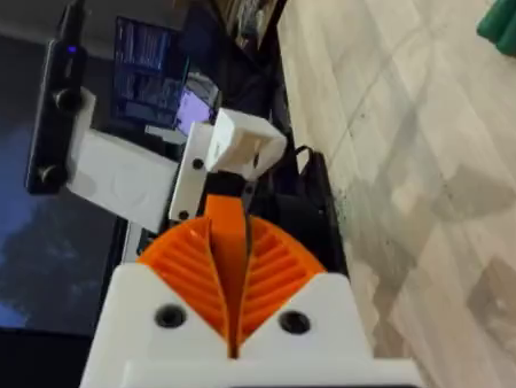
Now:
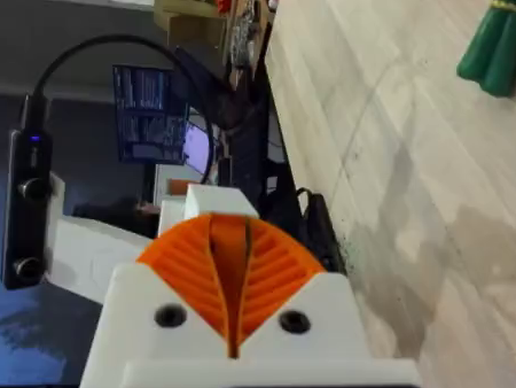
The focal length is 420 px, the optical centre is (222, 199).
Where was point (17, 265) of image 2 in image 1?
[42, 171]
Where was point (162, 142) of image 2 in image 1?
[156, 104]
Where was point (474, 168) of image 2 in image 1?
[477, 124]
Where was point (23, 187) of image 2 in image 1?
[56, 97]
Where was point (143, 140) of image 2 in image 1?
[138, 99]
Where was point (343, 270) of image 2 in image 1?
[335, 221]
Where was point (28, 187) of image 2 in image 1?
[61, 97]
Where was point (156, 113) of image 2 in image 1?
[154, 72]
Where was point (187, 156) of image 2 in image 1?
[179, 121]
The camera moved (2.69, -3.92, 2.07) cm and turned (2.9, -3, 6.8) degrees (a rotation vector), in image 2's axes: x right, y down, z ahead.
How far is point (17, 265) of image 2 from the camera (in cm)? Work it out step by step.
Match in image 1: (42, 171)
Lens distortion: small
Corrected for the turn = (42, 171) rotated by (-2.9, 3, -6.8) degrees = (67, 212)
Shift in y = 212 - 265 = -53 px
Pixels from centre = 212 - 199 = 13 px
Depth = (focal length * move down - pixels from centre * move ahead) / shift = (420 * (-3.92) - 13 * 2.07) / (-53) = (-1646.4 - 26.91) / (-53) = -1673.31 / (-53) = 31.6 cm
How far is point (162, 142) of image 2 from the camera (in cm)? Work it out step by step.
Match in image 1: (156, 104)
Lens distortion: small
Corrected for the turn = (156, 104) rotated by (-2.9, 3, -6.8) degrees = (170, 134)
Shift in x = 170 - 162 = 8 px, too small to triangulate
Estimated depth: about 156.2 cm
